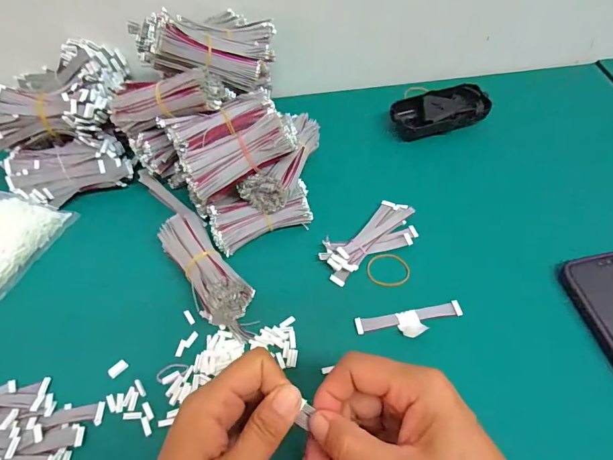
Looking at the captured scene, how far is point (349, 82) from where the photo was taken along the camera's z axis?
0.530 m

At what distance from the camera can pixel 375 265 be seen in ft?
1.164

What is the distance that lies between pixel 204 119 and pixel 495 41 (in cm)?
41.7

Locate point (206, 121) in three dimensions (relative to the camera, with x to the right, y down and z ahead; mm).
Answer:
(-90, -97, 343)

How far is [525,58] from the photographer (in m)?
0.525

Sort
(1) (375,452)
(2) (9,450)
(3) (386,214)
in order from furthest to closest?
1. (3) (386,214)
2. (2) (9,450)
3. (1) (375,452)

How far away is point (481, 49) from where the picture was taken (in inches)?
20.30

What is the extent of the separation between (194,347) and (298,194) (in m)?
0.163

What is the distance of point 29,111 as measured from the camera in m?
0.379

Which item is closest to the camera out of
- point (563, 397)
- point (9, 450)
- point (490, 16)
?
point (9, 450)

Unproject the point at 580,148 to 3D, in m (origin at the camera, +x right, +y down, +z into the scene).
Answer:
(0.347, -0.103, 0.485)

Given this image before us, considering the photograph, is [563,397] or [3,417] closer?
[3,417]

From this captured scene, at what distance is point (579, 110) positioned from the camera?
0.497 m

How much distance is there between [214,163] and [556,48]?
1.627ft

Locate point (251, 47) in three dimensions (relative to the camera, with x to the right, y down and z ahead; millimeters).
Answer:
(-51, -169, 354)

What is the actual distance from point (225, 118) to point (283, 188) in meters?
0.084

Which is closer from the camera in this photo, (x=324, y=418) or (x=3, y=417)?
(x=324, y=418)

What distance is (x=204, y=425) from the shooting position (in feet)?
0.632

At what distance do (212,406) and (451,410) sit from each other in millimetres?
120

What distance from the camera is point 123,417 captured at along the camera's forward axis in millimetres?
292

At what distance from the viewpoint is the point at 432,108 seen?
0.445m

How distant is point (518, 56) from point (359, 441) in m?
0.547

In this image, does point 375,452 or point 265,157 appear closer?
point 375,452
